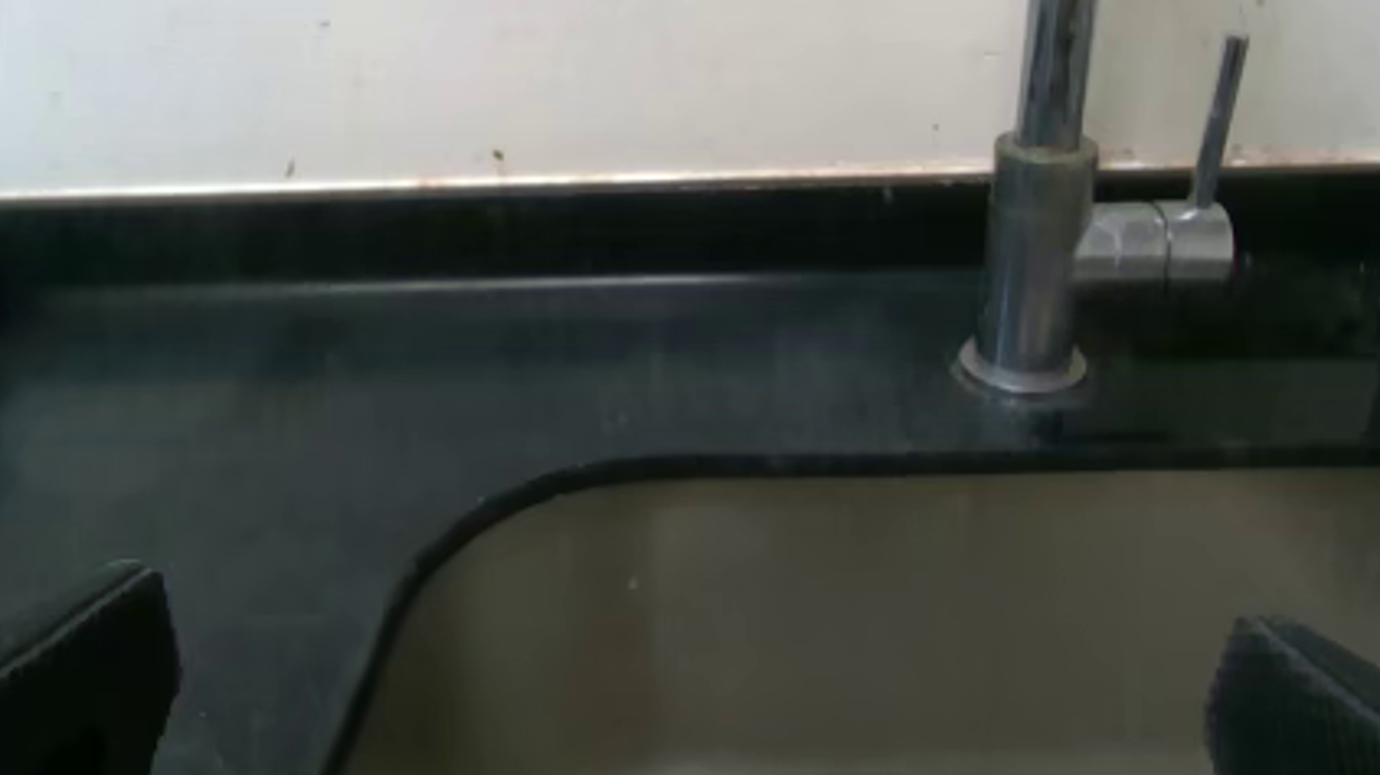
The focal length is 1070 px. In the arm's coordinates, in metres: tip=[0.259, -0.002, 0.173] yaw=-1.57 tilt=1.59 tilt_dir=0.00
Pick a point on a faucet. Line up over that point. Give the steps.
Faucet: at (1064, 243)
Going straight down, the gripper lands: below the picture
Offset right in the picture ≈ 0.122 m
Offset up in the picture ≈ 0.281 m
Picture right, in the arm's axes = (cos(yaw), sin(yaw)) = (cos(-1.57), sin(-1.57)) = (0.001, -1.000)
Picture up, in the arm's axes = (-sin(yaw), cos(yaw)) = (1.000, 0.001)
Move = offset right · picture right + offset up · picture up = 0.122 · (0.001, -1.000) + 0.281 · (1.000, 0.001) = (0.281, -0.122) m
New position = tip + move = (0.259, -0.002) + (0.281, -0.122) = (0.540, -0.124) m
Length of the move = √(0.281² + (-0.122)²) = 0.306 m
Lined up to begin with (within 0.02 m)? 0.306 ≥ 0.02, so no
